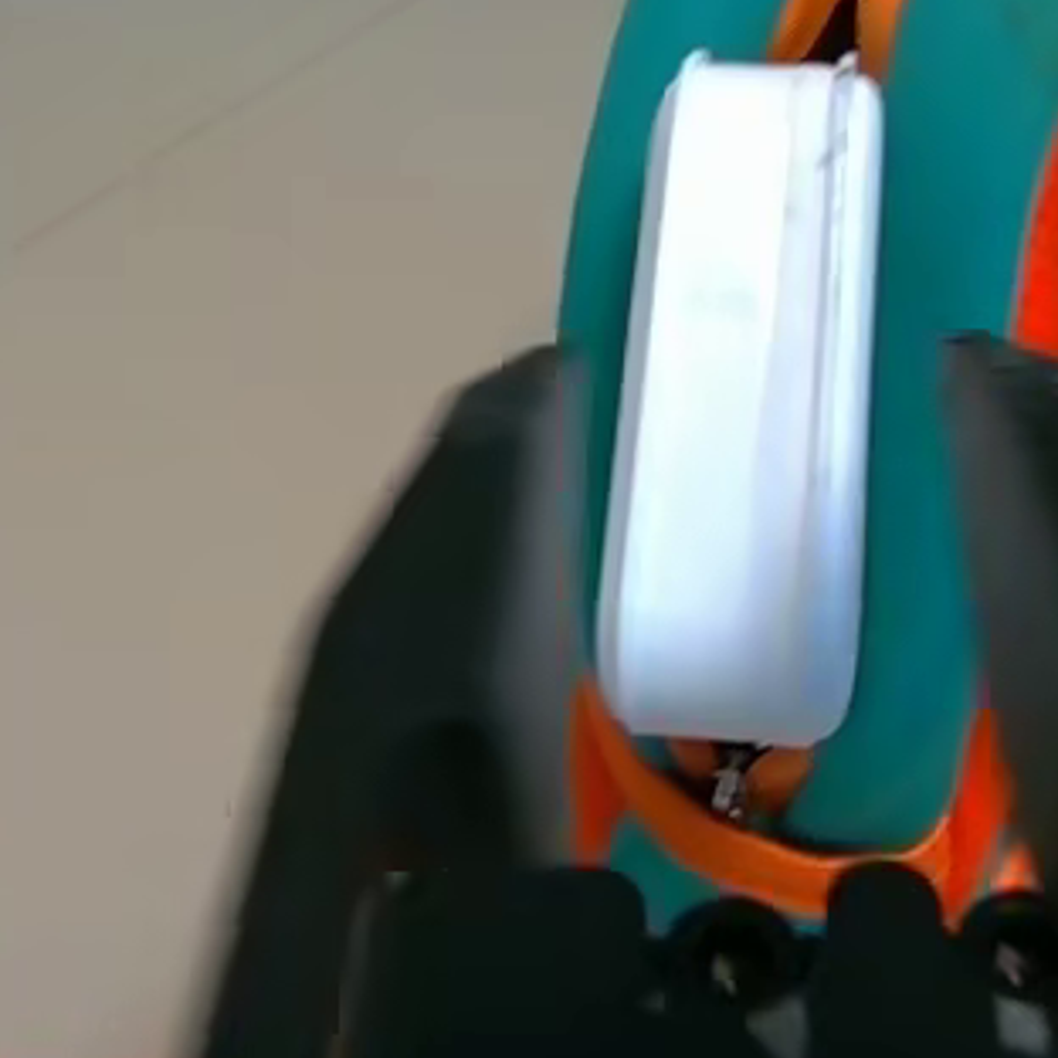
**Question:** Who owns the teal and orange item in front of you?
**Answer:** I can't tell who owns it from this photo.

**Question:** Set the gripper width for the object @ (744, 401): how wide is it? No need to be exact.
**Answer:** 3 cm

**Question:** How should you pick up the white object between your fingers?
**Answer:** Close your fingers gently on its two long sides, then lift it slowly so it doesn't slip.

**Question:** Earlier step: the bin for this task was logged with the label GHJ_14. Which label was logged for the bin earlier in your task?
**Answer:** The bin was logged with the label GHJ_14.

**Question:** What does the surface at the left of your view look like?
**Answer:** Smooth, plain and beige

